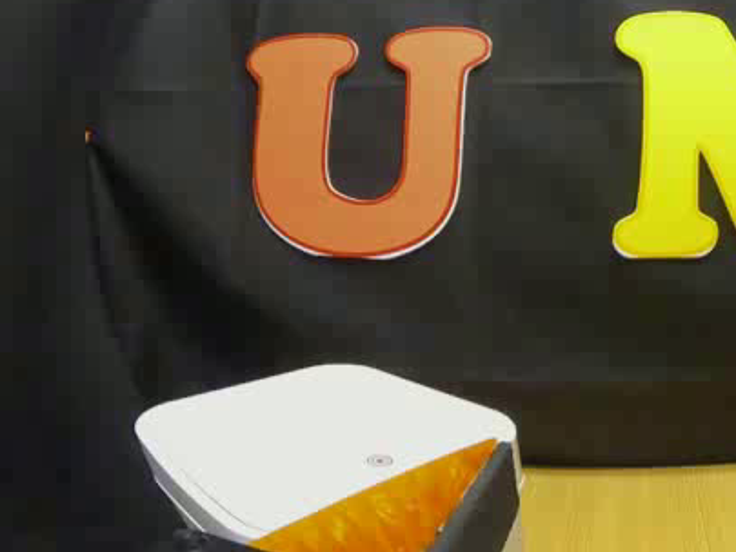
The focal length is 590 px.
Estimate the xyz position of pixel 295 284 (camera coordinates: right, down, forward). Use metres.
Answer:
(-0.089, 0.012, 0.699)

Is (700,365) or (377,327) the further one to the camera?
(377,327)

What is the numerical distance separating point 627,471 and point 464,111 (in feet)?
1.70

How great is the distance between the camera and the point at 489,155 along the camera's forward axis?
0.58 meters

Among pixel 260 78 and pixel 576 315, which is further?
pixel 260 78

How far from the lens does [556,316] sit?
575 millimetres

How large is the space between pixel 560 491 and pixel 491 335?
23.5cm

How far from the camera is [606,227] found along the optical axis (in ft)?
1.75

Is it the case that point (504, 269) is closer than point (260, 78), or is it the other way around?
point (504, 269)

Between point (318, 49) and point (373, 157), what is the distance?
0.17 m

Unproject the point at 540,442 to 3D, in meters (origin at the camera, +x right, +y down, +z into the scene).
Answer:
(0.187, 0.227, 0.650)

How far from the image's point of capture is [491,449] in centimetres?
14.5

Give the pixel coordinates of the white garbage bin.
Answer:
[306, 442]

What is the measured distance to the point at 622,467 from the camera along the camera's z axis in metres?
0.64

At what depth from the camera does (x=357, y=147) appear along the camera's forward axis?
641 mm

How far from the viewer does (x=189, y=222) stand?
74.7 centimetres

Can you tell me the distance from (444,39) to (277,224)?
1.002 ft

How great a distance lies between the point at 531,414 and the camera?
631 mm
